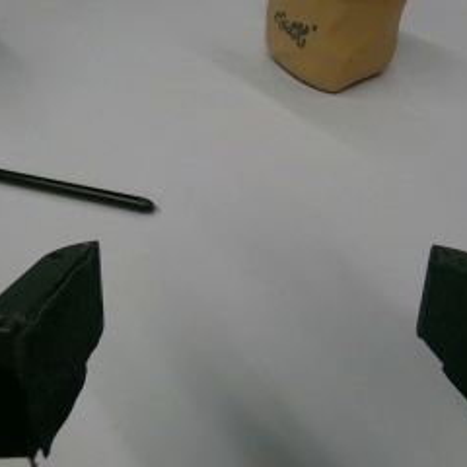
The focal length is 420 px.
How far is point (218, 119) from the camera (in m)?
0.26
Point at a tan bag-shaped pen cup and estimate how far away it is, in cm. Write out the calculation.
Pixel: (329, 35)
Edge pixels: (267, 45), (395, 45)
Size in the image = 395 − 267 = 128 px
Physical size ≈ 7.9 cm
Distance from the camera = focal length × physical size ÷ size in the image = 420 × 7.9 ÷ 128 = 25.9 cm
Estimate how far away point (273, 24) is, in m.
0.27
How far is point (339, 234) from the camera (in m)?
0.19
